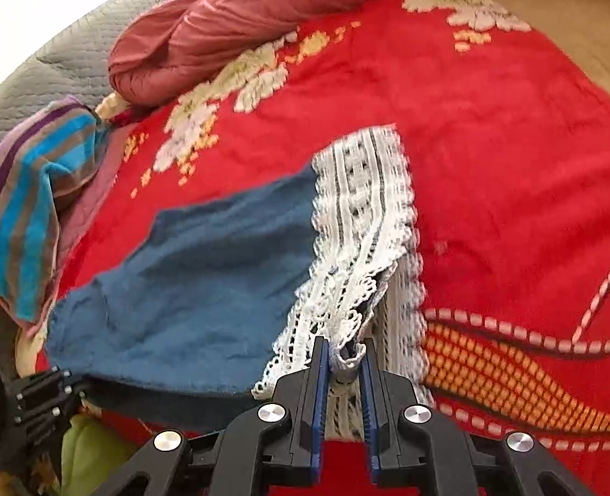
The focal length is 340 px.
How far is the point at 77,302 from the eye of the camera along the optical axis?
39.0cm

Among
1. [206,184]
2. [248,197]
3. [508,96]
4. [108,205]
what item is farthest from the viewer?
[108,205]

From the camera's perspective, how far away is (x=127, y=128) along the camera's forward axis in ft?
2.776

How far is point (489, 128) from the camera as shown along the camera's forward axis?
0.205 meters

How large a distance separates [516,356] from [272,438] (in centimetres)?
12.0

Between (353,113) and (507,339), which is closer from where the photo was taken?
(507,339)

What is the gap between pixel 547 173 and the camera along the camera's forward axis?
161 mm

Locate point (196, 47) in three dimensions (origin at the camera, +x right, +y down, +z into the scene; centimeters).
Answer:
(-27.5, -48.5, 68.2)

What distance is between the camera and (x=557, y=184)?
0.505 ft

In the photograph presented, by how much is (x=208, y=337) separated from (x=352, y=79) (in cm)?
33.3

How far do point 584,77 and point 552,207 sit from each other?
166mm

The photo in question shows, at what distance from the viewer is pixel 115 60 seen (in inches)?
30.20

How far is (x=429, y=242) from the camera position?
0.186 metres

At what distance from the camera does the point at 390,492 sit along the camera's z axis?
14.2cm

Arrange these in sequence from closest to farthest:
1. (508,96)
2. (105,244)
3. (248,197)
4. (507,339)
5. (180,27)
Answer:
(507,339)
(508,96)
(248,197)
(105,244)
(180,27)

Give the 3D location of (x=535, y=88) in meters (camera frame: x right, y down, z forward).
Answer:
(0.181, -0.135, 0.203)

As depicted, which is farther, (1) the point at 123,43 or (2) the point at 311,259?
(1) the point at 123,43

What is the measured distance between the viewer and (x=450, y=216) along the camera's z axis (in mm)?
187

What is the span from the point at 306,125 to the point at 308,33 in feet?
1.024

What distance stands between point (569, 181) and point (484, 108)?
9.9 centimetres

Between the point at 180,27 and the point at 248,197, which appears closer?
the point at 248,197

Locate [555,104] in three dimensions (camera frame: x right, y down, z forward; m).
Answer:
(0.184, -0.113, 0.185)

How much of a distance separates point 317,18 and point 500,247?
0.600 m
